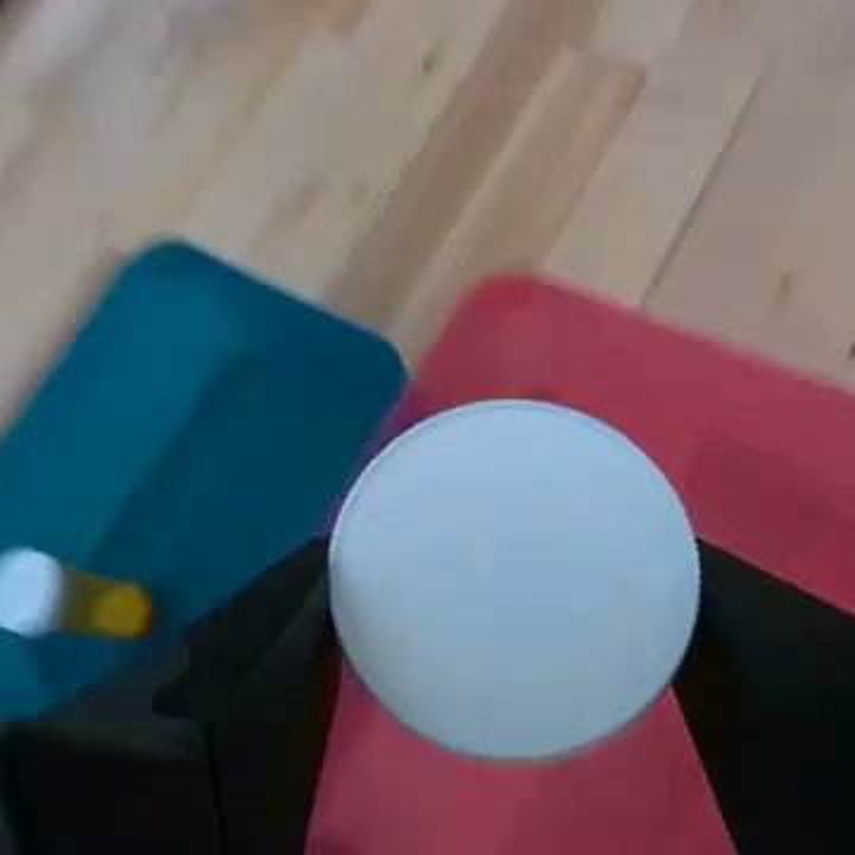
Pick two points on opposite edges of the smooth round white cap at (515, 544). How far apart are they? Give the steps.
Physical span ≈ 4.3 cm
Edges: (515, 402), (515, 758)
Apparent span = 758 − 402 = 356 px
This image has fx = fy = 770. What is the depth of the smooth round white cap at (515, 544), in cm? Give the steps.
Distance = focal length × physical span ÷ apparent span = 770 × 4.3 ÷ 356 = 9.3 cm
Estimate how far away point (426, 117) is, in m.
0.36
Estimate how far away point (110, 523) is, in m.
0.33
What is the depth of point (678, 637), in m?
0.09
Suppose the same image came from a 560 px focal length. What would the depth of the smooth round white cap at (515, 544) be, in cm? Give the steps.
Distance = focal length × physical span ÷ apparent span = 560 × 4.3 ÷ 356 = 6.8 cm
